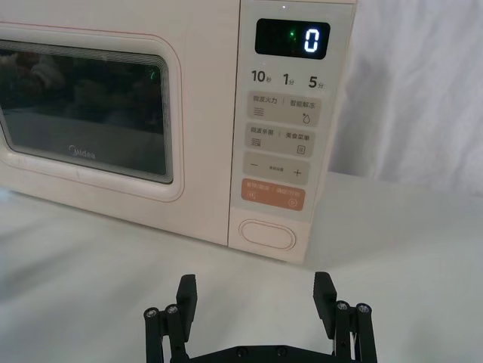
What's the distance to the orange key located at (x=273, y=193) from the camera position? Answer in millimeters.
276 millimeters
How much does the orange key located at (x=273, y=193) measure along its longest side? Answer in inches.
2.3 inches
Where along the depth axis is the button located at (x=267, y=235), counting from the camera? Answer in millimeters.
299 millimeters
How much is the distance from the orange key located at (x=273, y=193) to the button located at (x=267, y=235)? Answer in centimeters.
4.9 centimeters
